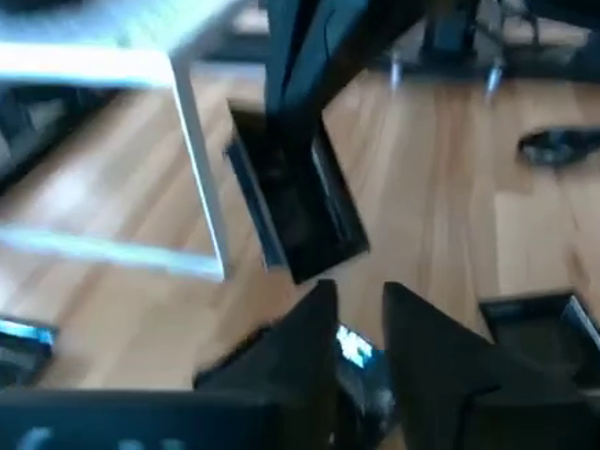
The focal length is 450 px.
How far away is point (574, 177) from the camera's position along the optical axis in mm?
353

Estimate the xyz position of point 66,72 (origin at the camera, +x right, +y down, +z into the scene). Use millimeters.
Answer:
(-116, -76, 227)

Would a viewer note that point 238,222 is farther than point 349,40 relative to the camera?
Yes

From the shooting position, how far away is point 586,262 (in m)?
0.287

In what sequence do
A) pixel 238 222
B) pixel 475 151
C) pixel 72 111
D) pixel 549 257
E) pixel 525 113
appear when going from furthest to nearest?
pixel 72 111 → pixel 525 113 → pixel 475 151 → pixel 238 222 → pixel 549 257

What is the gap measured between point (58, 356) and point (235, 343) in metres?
0.108

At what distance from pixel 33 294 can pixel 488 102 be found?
44.0 centimetres

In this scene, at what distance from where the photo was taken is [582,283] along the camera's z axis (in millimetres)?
276

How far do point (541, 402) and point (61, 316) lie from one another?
1.038 feet

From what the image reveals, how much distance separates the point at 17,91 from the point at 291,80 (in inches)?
16.81

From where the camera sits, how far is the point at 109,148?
0.449 meters

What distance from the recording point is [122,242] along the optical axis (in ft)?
1.137

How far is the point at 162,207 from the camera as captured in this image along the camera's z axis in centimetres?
37.4

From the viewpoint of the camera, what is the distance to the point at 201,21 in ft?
0.782

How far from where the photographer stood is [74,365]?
10.66 inches

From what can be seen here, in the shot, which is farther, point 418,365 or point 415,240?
point 415,240

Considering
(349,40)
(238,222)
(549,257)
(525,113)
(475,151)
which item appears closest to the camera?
(349,40)

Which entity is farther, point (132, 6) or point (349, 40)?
point (132, 6)

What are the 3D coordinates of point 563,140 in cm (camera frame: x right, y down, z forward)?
(23.0, -7.4, 37.3)

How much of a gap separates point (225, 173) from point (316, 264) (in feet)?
0.820

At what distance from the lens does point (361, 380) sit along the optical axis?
221 millimetres

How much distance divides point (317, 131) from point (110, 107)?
41.2 cm

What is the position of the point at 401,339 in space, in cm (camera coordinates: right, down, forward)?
(2.0, 2.2, 8.4)
